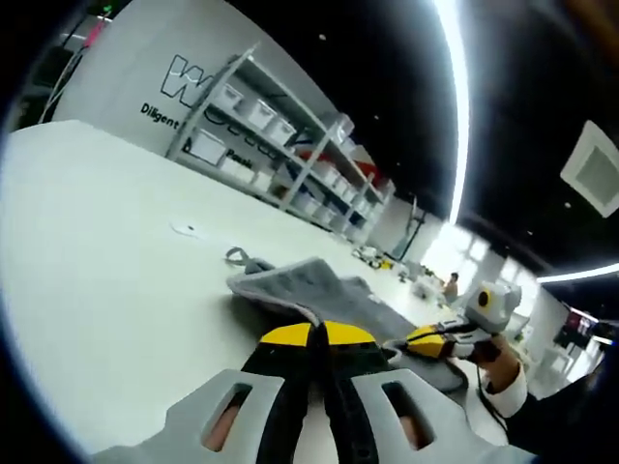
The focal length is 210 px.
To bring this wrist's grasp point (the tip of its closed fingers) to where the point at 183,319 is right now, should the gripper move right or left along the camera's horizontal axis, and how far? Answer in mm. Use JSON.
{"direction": "left", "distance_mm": 95}

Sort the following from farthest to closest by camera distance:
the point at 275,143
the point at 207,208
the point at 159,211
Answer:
the point at 275,143, the point at 207,208, the point at 159,211

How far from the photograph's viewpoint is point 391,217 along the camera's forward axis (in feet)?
19.114

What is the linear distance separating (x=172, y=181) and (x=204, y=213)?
17.5 cm

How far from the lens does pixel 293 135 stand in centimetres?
283.7

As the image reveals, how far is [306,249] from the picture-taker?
0.587 metres

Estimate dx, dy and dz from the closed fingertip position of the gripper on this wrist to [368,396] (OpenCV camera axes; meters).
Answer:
(0.021, 0.003, -0.076)

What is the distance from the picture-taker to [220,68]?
1638mm

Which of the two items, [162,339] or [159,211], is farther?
[159,211]

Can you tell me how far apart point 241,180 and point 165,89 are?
4.875 ft

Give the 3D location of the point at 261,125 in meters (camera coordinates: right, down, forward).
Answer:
(-0.521, -1.068, 1.836)

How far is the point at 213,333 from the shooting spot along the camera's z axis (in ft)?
0.421

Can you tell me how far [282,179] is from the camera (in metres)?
3.130

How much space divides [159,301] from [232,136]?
2.642 meters

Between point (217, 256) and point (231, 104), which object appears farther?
point (231, 104)

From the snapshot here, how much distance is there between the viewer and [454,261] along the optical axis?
4776mm

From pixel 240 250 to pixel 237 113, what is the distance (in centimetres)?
204.1

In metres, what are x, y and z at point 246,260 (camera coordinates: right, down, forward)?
(-0.085, 0.037, 0.248)

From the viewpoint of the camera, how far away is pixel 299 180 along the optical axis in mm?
2544

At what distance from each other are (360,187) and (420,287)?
3403mm

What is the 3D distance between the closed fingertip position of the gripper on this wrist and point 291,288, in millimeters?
116

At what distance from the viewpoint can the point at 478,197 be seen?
3334 mm

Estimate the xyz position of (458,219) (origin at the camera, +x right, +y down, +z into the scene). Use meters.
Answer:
(4.327, -0.326, 4.989)

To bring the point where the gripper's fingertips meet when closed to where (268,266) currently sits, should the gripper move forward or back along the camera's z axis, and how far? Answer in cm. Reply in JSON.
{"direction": "forward", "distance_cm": 12.1}

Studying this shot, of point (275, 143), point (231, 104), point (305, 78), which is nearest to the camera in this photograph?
point (231, 104)

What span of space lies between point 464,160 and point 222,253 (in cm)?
312.5

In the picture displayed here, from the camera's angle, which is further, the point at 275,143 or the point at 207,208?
the point at 275,143
